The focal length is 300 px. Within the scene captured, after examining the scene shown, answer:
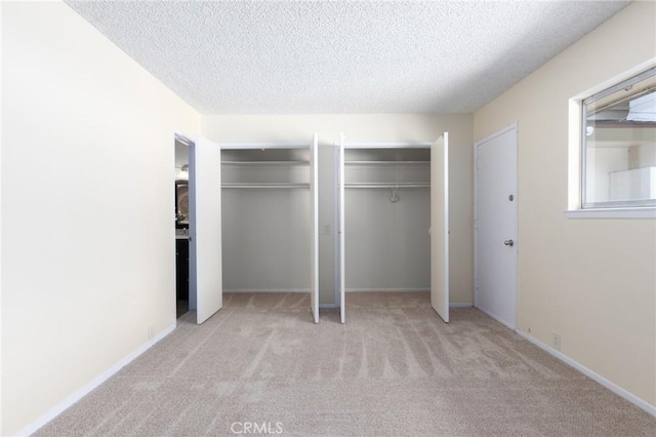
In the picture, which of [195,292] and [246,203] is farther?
[246,203]

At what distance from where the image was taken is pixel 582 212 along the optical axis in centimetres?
220

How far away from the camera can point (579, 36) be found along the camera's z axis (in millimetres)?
2205

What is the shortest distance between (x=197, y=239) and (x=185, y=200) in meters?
1.69

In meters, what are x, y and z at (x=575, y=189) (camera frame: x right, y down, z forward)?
(1.93, -0.23, 2.36)

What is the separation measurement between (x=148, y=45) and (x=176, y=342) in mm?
2540

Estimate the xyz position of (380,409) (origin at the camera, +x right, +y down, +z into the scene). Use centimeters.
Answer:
(32, 116, 183)

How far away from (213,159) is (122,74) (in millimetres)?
1419

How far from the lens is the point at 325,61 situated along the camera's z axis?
2.55 metres

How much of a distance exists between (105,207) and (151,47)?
1.28 m

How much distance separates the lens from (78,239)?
196 cm

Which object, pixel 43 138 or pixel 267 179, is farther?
pixel 267 179

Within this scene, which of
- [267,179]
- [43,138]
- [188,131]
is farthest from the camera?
[267,179]

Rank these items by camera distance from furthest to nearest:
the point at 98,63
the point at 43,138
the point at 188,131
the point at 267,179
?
the point at 267,179, the point at 188,131, the point at 98,63, the point at 43,138

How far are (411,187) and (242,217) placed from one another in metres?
2.76

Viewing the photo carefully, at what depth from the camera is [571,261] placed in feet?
7.66

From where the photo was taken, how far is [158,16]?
1979 mm

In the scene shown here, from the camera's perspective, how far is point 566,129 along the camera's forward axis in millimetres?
2371

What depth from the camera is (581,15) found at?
1.97 m

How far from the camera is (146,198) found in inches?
106

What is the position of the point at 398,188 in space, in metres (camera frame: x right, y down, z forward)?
(1.12, -0.48, 4.84)

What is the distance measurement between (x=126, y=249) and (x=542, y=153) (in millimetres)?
3599

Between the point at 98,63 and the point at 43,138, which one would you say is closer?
the point at 43,138
